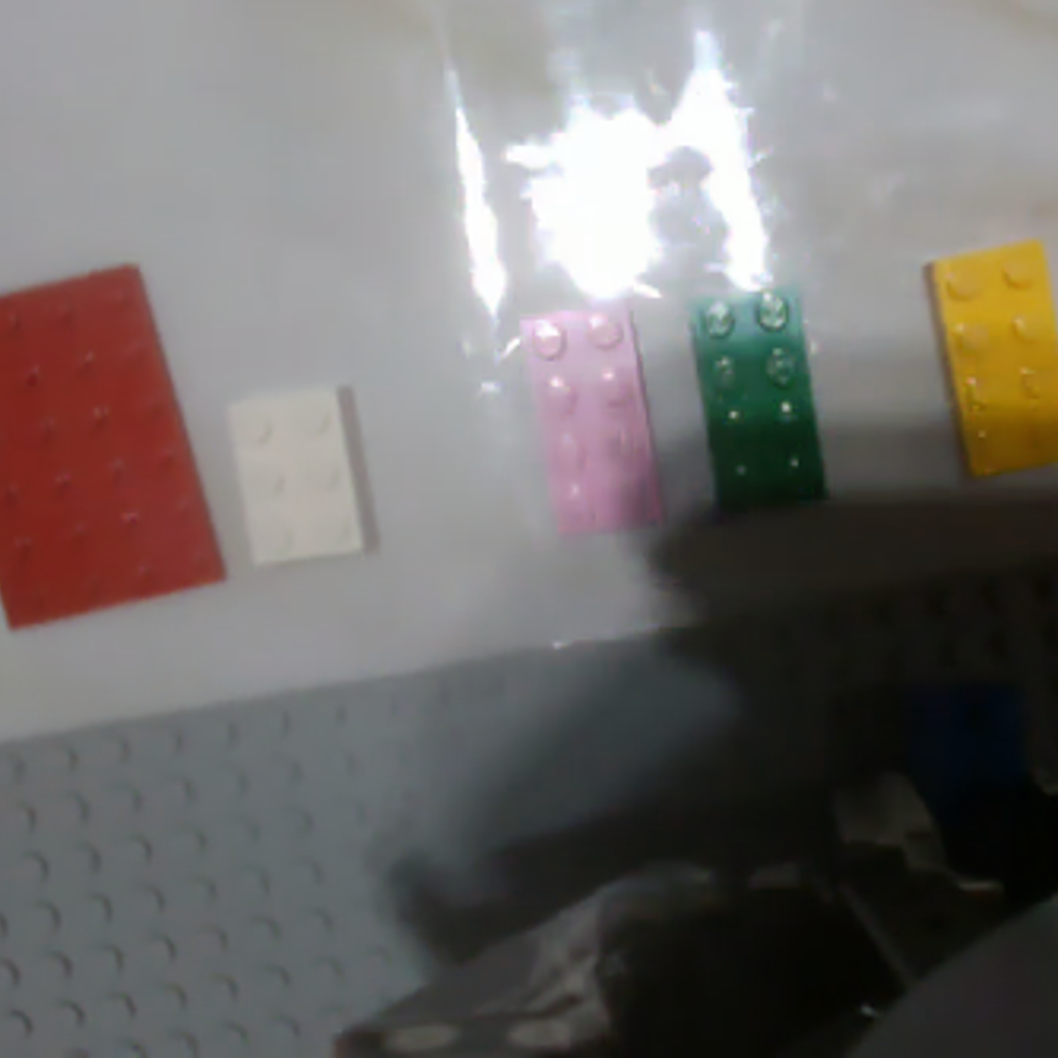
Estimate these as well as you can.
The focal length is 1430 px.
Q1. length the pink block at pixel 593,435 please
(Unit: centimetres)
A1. 3.1

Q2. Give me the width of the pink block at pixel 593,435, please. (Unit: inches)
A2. 0.6

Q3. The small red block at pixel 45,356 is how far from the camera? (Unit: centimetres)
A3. 20.7

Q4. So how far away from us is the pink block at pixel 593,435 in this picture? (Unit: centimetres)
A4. 20.6

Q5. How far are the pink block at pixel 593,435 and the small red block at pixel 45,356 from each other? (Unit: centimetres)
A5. 8.0

